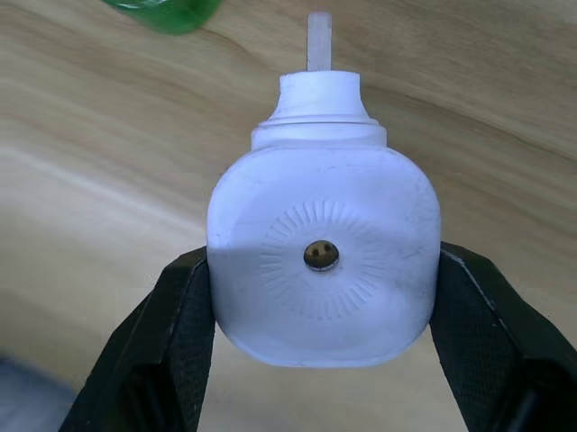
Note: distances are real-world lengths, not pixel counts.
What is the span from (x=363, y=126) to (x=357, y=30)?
0.057 m

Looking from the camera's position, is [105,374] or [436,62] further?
[436,62]

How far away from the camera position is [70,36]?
0.132 metres

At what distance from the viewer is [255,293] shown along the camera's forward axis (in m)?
0.085

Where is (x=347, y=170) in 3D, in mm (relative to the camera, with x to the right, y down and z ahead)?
(13, -11, 79)

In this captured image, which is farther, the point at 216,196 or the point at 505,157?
the point at 505,157

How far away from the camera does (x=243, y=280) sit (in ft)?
0.277

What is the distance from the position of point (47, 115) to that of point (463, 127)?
6.20 inches

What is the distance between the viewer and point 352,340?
85 millimetres

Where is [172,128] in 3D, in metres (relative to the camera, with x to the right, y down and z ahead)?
(-0.043, -0.034, 0.133)

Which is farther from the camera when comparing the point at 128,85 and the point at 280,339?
the point at 128,85

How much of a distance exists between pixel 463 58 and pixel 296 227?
0.086 m

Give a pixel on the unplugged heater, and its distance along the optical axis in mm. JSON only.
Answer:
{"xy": [324, 256], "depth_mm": 85}

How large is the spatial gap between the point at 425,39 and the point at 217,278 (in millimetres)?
102

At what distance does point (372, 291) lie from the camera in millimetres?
84

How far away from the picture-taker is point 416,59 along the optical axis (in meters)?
0.117

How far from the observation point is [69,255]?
14.9 cm

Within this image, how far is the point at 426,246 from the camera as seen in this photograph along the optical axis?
8.2cm
